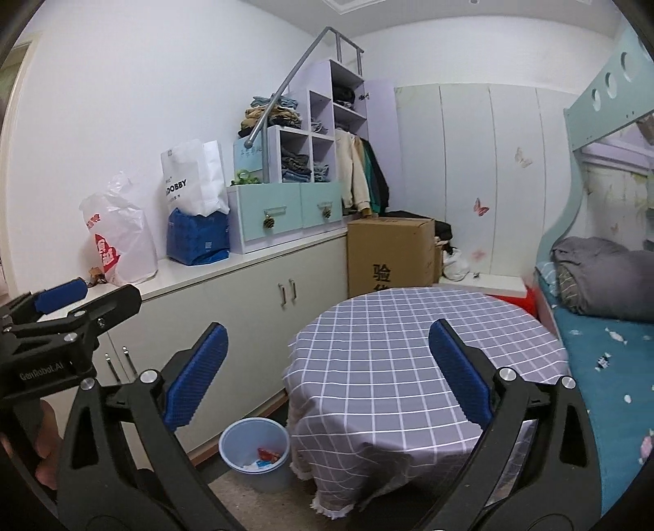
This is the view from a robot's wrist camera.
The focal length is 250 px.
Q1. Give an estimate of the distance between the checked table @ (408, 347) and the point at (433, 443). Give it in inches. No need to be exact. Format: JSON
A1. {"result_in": 9}

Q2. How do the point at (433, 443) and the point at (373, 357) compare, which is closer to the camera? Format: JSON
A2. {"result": "point at (433, 443)"}

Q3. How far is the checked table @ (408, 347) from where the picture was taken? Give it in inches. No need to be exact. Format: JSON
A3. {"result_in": 18}

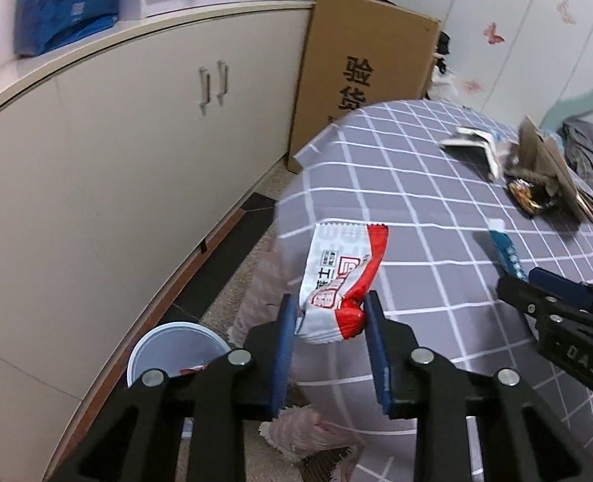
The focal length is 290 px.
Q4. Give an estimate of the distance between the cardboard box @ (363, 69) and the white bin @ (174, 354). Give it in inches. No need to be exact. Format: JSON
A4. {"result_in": 42}

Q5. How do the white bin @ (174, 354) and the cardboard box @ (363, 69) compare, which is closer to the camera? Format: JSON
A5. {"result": "white bin"}

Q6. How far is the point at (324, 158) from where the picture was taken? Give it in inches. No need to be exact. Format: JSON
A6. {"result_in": 9}

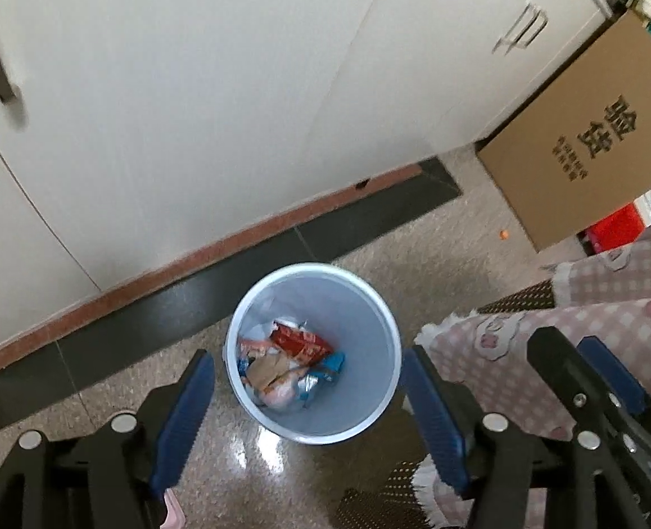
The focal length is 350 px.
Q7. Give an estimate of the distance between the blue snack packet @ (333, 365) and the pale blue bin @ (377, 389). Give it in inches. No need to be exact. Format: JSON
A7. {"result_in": 6}

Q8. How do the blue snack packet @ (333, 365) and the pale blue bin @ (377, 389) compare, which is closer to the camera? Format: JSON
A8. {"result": "pale blue bin"}

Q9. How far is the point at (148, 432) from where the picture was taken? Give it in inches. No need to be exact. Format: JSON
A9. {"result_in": 3}

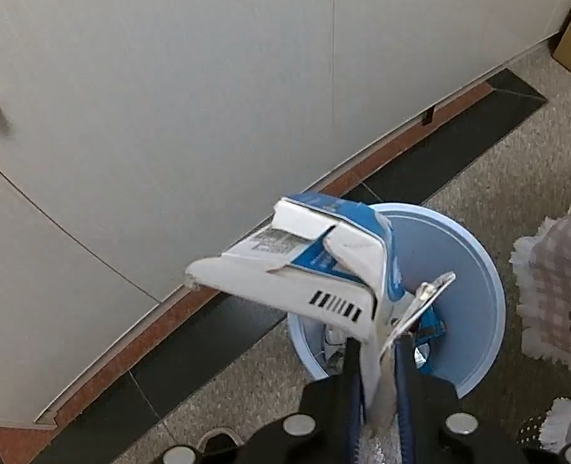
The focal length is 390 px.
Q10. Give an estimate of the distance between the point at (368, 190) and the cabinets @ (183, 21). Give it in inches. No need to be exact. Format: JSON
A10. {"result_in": 21}

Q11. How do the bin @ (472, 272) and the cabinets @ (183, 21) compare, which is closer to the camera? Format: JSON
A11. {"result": "cabinets"}

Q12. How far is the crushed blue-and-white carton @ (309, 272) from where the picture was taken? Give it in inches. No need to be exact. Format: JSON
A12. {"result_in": 4}

